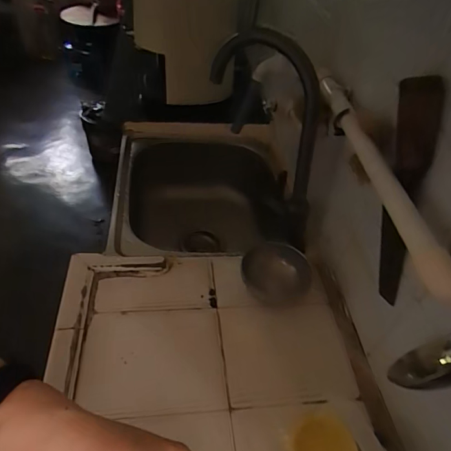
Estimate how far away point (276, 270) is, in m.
0.58
